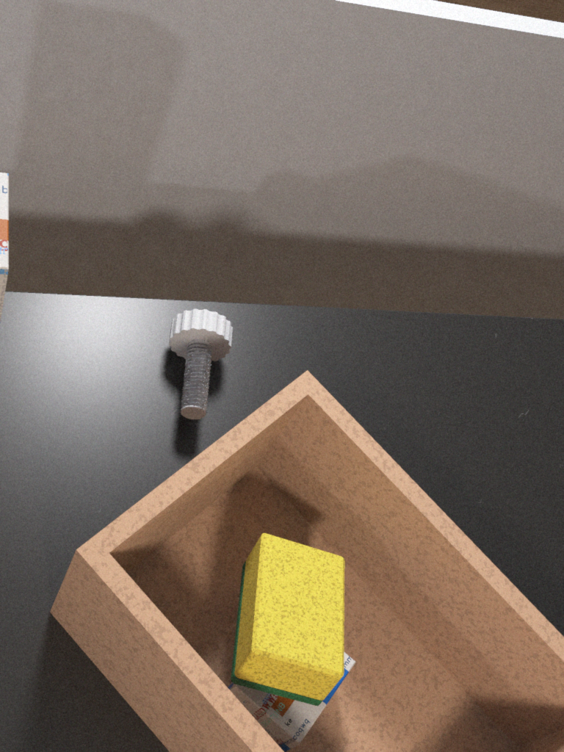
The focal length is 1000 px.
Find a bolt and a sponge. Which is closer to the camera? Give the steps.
Bolt: pixel (198, 352), depth ≈ 75.4 cm
Sponge: pixel (290, 621), depth ≈ 60.6 cm
Depths: 60.6 < 75.4
Closer to the camera: sponge
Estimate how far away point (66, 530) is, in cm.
68.7
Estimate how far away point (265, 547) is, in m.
0.640
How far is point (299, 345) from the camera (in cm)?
82.8
